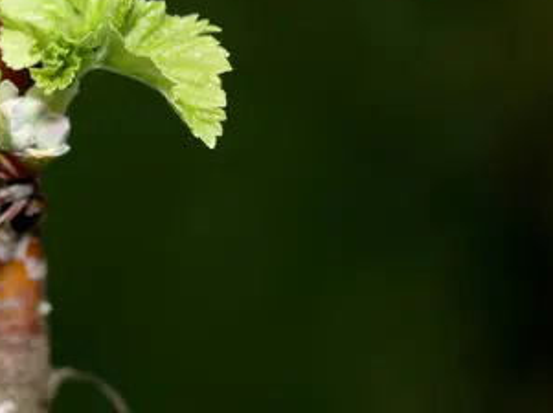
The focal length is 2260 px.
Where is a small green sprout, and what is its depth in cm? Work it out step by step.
Position in the image: (89, 39)
Opposite edges: (0, 37), (230, 66)
Apparent span = sqrt((230 - 0)**2 + (66 - 37)**2) = 232 px
Real span ~ 2.2 cm
Depth = focal length * real span / apparent span = 2260 * 2.2 / 232 = 21.4 cm
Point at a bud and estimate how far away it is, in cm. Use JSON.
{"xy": [28, 127], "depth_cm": 22.6}
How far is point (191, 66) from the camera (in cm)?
22.1
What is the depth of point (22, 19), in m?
0.217
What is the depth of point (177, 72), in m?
0.220
